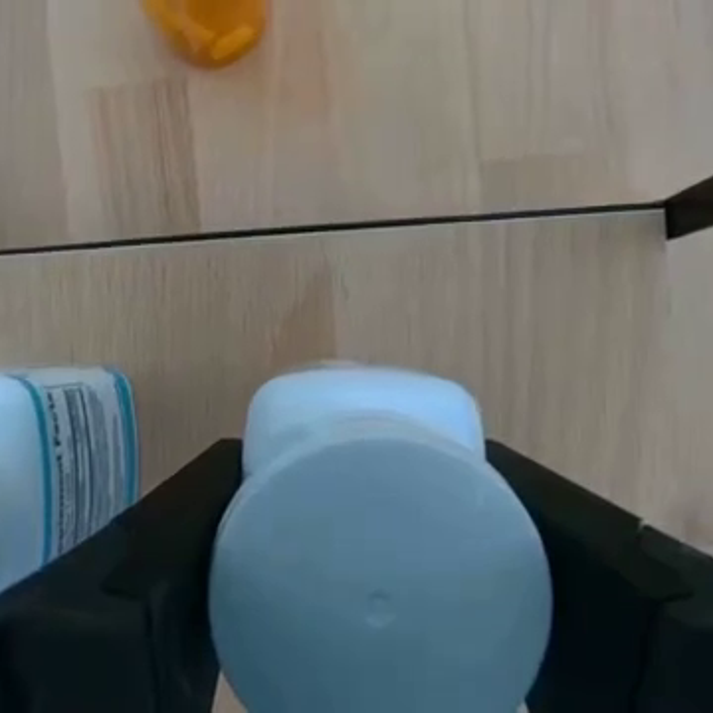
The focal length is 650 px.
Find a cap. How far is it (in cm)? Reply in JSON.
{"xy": [260, 519], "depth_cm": 7.2}
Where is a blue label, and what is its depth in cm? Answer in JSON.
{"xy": [82, 460], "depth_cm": 13.5}
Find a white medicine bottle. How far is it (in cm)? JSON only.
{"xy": [375, 533], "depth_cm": 7.1}
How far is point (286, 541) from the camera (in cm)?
7.2
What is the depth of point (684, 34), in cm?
20.4
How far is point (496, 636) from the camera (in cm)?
7.1
